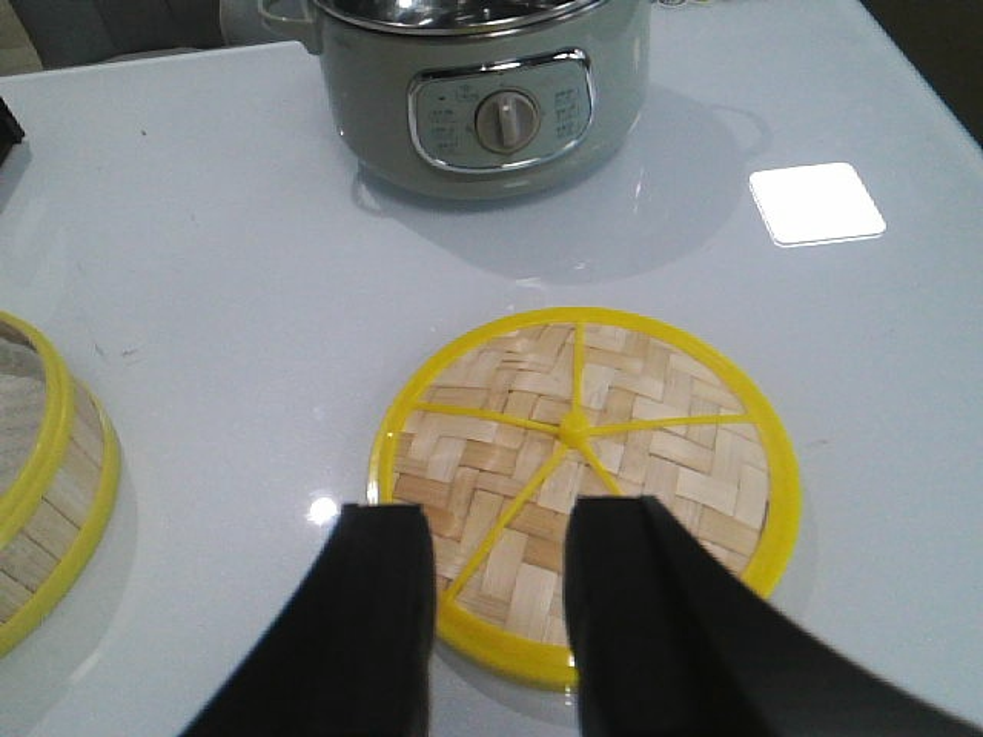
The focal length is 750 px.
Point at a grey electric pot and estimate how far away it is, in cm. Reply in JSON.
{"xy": [466, 99], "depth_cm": 47.1}
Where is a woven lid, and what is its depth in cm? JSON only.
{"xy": [544, 407], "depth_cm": 40.1}
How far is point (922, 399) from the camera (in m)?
0.42
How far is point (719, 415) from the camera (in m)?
0.40
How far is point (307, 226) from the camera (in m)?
0.57
